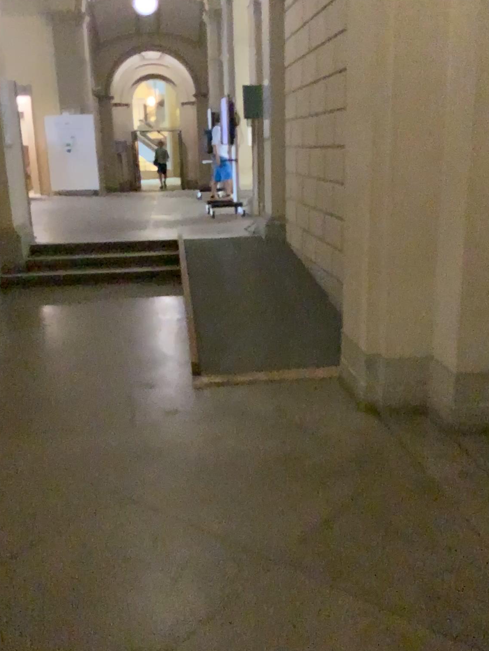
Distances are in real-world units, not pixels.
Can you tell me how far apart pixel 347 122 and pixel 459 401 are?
1705 millimetres

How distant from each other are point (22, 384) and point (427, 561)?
289 centimetres

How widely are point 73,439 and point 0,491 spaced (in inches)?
22.8

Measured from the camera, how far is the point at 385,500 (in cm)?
288

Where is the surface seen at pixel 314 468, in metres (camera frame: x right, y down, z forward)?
(0.33, 0.67, 3.19)

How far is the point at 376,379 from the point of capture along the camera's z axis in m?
3.87

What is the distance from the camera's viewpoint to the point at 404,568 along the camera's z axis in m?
2.42

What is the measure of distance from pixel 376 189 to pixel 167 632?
96.6 inches

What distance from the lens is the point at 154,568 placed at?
2.46 meters

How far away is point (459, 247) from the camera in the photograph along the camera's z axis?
134 inches

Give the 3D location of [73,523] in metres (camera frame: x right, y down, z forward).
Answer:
(-0.70, 0.81, 2.77)

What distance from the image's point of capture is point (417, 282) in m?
3.62

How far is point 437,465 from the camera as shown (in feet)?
10.4

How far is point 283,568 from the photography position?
8.03 feet

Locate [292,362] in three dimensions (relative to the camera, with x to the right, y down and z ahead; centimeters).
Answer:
(33, 26, 471)

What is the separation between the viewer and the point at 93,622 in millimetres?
2179

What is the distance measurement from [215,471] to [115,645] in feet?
3.84

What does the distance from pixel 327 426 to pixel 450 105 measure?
1742 mm
